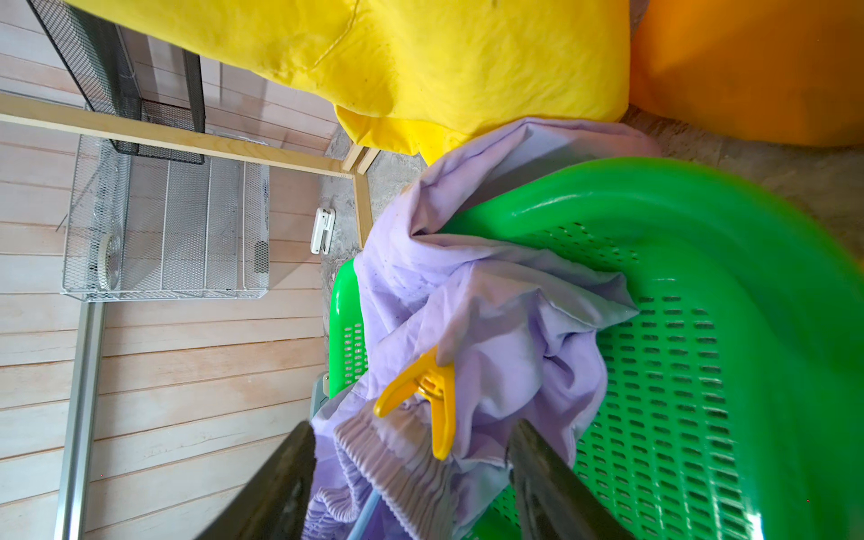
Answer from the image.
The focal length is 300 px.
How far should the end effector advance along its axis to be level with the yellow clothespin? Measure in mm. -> 30
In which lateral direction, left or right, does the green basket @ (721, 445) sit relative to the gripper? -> right
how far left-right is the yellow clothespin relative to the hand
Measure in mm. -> right: 4
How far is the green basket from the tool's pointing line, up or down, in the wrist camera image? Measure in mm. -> down: 53
